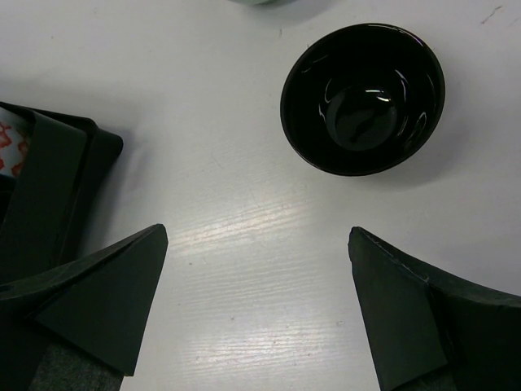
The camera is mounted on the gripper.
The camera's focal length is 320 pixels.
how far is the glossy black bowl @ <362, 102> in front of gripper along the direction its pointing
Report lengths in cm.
approximately 14.8 centimetres
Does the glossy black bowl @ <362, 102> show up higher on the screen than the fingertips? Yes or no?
yes
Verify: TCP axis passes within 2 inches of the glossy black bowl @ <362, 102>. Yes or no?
no
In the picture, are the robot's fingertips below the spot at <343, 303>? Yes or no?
no
